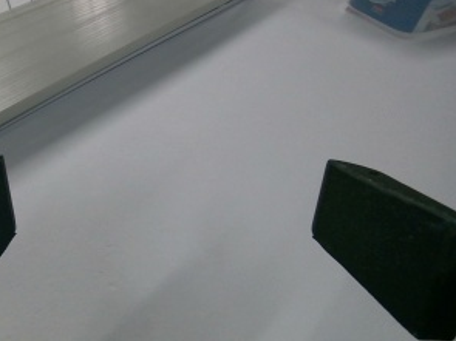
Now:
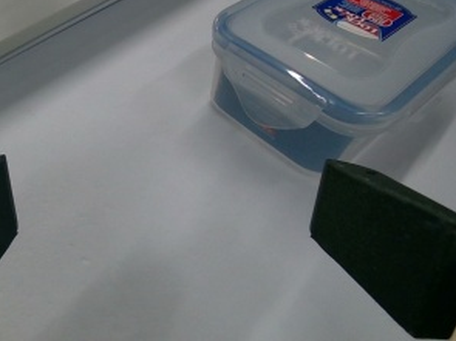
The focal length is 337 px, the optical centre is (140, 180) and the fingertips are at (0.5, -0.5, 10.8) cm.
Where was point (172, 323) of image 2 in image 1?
out of view
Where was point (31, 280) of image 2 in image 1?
[64, 303]
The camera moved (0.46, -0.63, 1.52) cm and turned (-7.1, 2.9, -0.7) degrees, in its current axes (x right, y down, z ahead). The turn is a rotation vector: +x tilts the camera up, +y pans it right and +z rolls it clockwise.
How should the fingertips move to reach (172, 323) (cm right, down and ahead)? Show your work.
In image 1: out of view, so can't triangulate
Depth ≈ 13.4 cm
Right of the camera = (x - centre x) * depth / focal length = (172 - 140) * 13.4 / 337 = 1.3 cm
Down from the camera = (y - centre y) * depth / focal length = (323 - 180) * 13.4 / 337 = 5.7 cm
From the fingertips = (right, down, depth) - fingertips = (1.3, 5.7, 13.4) - (0.5, -0.5, 10.8) = (0.8, 6.2, 2.6) cm
Between the fingers? no
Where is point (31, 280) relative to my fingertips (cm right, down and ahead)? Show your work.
In image 1: (64, 303)
Lens distortion: small
Without the rotation = (64, 303) rotated by (7.1, -2.9, 0.7) degrees = (48, 258)
Parallax in y = 258 - 280 = -22 px
Pixels from centre = 258 - 180 = 78 px
Depth = (focal length * move down - pixels from centre * move ahead) / parallax = (337 * (-0.63) - 78 * 1.52) / (-22) = (-212.31 - 118.56) / (-22) = -330.87 / (-22) = 15.0 cm
Right of the camera = (x - centre x) * depth / focal length = (31 - 140) * 15.0 / 337 = -4.9 cm
Down from the camera = (y - centre y) * depth / focal length = (280 - 180) * 15.0 / 337 = 4.5 cm
From the fingertips = (right, down, depth) - fingertips = (-4.9, 4.5, 15.0) - (0.5, -0.5, 10.8) = (-5.4, 5.0, 4.2) cm
Between the fingers? no
